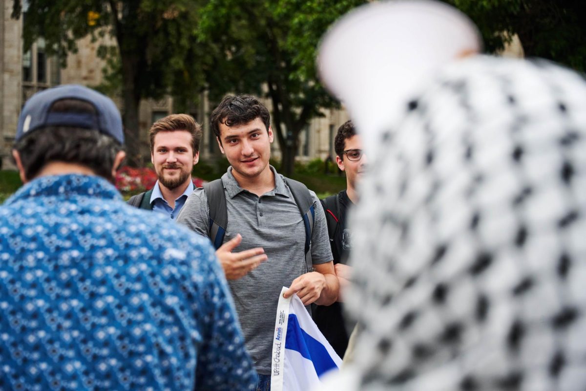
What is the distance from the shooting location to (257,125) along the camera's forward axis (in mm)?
3629

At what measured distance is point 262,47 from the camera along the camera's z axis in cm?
2750

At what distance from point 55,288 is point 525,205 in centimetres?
106

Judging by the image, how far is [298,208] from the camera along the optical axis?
11.5 feet

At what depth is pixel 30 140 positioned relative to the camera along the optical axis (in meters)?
1.62

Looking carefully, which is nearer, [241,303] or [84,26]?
[241,303]

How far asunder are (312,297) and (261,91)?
27.2 m

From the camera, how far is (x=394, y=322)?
88cm

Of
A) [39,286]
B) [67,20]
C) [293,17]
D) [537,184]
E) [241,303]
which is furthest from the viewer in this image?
[67,20]

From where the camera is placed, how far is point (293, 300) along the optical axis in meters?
3.22

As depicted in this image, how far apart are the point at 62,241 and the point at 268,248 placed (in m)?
1.88

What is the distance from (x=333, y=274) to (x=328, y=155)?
41.9 metres

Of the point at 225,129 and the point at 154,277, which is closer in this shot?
the point at 154,277

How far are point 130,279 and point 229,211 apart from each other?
1.88 meters

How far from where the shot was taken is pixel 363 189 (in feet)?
3.28

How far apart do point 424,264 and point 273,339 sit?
2.49m

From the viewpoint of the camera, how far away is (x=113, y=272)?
4.84 feet

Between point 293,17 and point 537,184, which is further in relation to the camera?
point 293,17

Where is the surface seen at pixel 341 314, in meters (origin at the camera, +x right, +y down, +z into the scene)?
(0.29, 0.70, 3.79)

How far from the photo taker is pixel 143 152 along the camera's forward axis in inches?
1093

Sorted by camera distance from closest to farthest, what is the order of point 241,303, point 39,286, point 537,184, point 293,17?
point 537,184, point 39,286, point 241,303, point 293,17

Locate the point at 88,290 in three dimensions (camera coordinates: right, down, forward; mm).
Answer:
(-468, 217, 1461)

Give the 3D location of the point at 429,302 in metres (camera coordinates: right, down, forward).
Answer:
(0.18, 0.14, 0.85)
